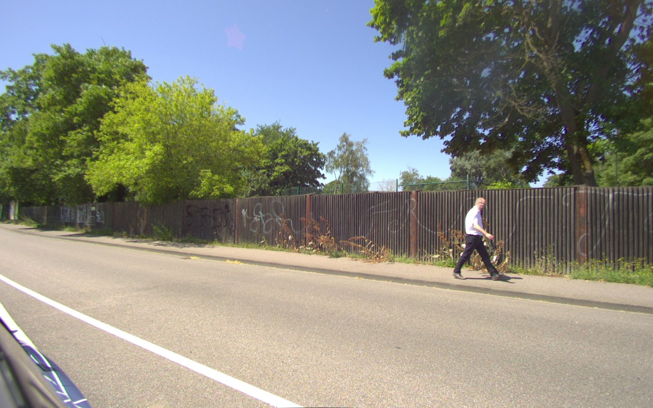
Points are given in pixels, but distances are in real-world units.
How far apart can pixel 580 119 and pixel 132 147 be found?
64.5ft

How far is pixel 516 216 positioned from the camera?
854cm

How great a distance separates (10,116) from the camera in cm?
2730

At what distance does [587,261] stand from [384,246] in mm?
4983

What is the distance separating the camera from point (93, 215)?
2346 centimetres

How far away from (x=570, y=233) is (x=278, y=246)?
9127mm

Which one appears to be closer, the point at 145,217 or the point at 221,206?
the point at 221,206

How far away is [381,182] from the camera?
1588cm

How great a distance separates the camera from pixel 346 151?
260 ft

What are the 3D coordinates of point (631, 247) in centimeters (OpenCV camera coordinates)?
(664, 92, 727)

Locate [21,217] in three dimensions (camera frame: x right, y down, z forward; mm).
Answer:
(-36208, 1764, 40906)

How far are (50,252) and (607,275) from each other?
18426 mm

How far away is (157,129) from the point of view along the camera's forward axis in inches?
614

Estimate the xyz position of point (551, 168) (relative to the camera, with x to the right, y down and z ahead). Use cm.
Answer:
(1331, -194, 1967)

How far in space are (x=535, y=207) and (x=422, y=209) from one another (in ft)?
9.14

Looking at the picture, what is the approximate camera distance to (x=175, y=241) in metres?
16.5

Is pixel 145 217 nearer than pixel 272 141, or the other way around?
pixel 145 217

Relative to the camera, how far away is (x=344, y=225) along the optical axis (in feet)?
37.8

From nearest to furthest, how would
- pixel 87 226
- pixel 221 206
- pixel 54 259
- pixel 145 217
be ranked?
pixel 54 259
pixel 221 206
pixel 145 217
pixel 87 226

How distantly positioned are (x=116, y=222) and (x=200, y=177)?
8348 mm

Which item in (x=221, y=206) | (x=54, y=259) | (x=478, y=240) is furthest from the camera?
(x=221, y=206)

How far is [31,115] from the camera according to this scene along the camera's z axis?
25204 millimetres

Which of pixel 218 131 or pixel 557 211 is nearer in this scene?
pixel 557 211
